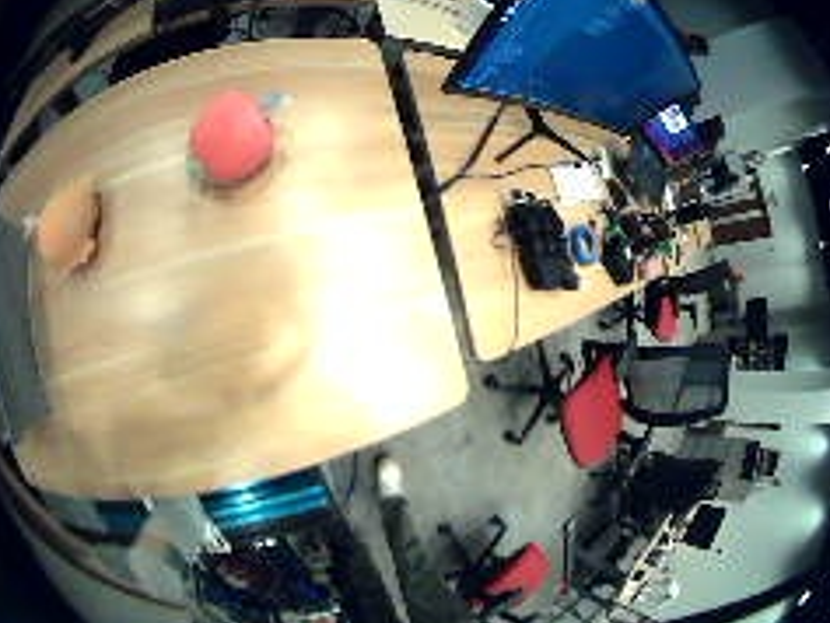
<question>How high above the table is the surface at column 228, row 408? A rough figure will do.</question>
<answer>0.00 metres.</answer>
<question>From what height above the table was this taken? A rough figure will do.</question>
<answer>0.38 metres.</answer>
